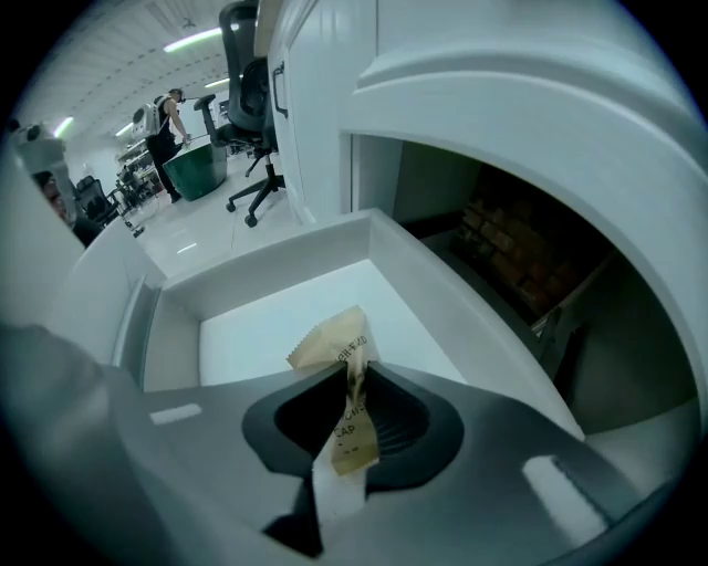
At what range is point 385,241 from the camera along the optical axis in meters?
0.160

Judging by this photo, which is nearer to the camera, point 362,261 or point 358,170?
point 358,170

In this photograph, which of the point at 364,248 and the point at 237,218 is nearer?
the point at 364,248

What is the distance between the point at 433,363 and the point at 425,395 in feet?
0.266

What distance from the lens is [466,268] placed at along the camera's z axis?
0.340m

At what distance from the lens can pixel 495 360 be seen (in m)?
0.087

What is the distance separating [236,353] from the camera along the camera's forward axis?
0.427ft

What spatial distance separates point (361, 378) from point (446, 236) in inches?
13.13

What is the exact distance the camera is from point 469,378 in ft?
0.360

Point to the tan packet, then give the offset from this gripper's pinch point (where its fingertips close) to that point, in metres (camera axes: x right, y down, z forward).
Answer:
[339,343], offset (-0.005, -0.009, 0.009)

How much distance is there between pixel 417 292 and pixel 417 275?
0.016 m

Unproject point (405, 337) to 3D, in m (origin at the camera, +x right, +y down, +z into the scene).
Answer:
(0.045, 0.051, 0.142)

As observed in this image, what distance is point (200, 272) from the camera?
0.118 m

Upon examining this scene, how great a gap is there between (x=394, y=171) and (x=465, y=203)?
200 millimetres

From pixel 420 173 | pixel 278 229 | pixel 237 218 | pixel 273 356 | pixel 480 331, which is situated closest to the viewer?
pixel 480 331

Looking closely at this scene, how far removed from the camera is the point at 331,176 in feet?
0.559

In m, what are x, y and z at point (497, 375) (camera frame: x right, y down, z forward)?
(0.099, 0.066, 0.086)

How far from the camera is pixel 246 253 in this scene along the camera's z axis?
0.132 metres

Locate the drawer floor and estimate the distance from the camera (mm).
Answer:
[256, 331], 144 mm
